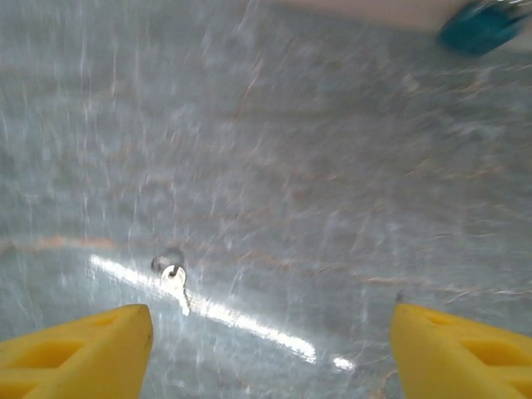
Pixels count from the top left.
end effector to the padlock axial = 95 millimeters
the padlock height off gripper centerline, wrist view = 78 millimeters up
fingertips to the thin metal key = 123 millimeters
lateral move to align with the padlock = 95 millimeters to the right
